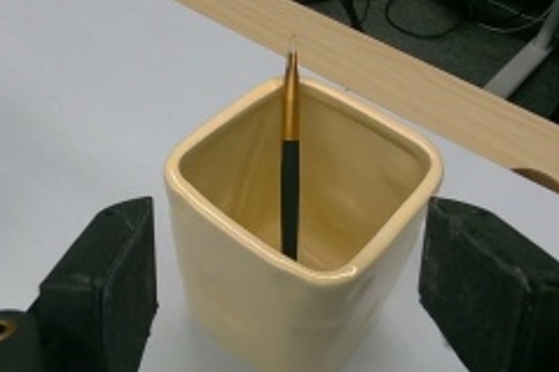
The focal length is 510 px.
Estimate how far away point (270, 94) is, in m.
0.208
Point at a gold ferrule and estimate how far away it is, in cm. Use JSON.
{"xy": [291, 87], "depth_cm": 20.7}
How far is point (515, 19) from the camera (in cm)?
165.0
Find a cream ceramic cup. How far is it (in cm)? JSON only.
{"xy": [286, 312], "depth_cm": 16.9}
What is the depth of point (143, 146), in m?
0.341
